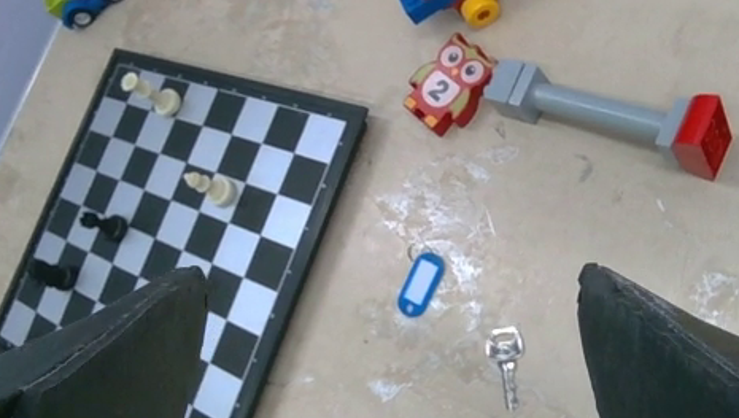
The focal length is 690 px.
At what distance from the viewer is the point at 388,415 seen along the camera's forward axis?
48.8 cm

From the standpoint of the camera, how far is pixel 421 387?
483 mm

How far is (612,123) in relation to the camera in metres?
0.438

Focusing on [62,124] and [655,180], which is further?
[62,124]

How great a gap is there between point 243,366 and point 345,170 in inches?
6.63

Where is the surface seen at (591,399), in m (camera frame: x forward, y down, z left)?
(0.429, 0.119, -0.139)

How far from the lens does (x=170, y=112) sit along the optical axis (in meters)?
0.634

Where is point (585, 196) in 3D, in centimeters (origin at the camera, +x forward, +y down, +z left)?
(46.4, -0.9, -14.7)

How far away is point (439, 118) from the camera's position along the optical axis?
1.676ft

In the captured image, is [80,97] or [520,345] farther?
[80,97]

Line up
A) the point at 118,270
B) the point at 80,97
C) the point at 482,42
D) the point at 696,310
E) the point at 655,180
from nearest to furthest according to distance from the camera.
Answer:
the point at 696,310
the point at 655,180
the point at 482,42
the point at 118,270
the point at 80,97

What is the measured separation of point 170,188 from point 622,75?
386 millimetres

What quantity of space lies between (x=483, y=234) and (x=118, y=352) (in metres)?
0.406

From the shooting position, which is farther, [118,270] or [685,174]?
[118,270]

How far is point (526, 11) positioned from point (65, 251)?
1.538 feet

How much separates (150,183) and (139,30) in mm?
196

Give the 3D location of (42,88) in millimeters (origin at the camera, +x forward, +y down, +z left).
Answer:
(780, -136, 367)

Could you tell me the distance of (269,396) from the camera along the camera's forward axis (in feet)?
1.763

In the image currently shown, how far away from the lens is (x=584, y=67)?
48.8 cm

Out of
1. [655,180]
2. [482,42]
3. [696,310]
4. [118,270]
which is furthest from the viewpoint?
[118,270]

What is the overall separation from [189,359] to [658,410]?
87mm

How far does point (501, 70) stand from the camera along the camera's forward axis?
0.482 metres

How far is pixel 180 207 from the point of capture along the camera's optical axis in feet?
1.980
